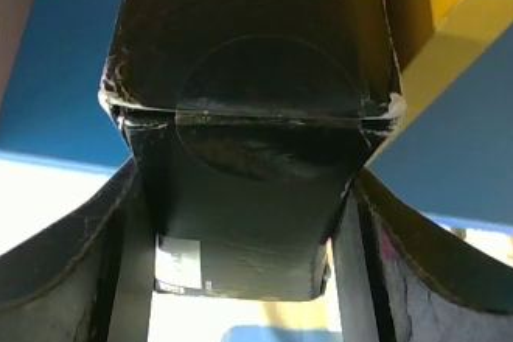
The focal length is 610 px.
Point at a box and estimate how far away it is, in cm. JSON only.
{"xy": [252, 78], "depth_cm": 10.0}
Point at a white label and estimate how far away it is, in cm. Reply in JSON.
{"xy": [176, 257], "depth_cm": 14.4}
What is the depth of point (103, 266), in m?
0.088
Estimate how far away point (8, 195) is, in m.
0.890
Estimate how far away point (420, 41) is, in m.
0.123
